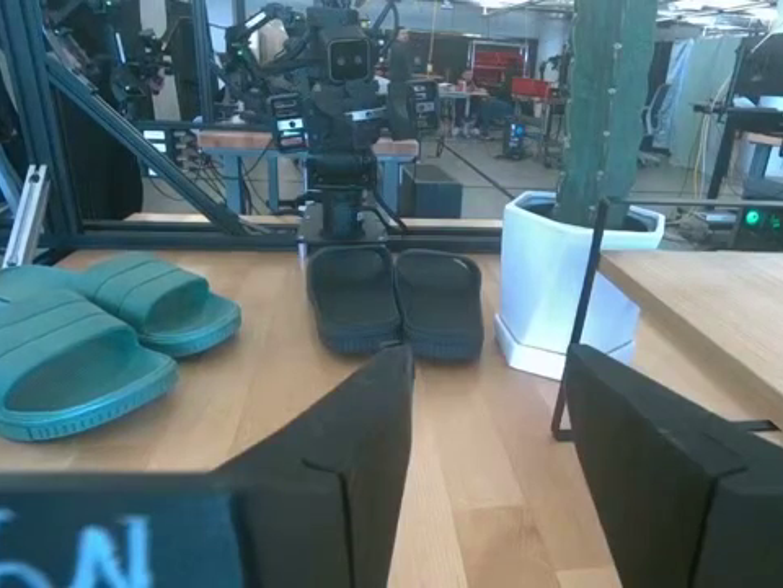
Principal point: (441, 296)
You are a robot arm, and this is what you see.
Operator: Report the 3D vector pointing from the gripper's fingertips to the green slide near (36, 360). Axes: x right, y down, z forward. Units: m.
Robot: (-0.282, 0.026, 0.243)
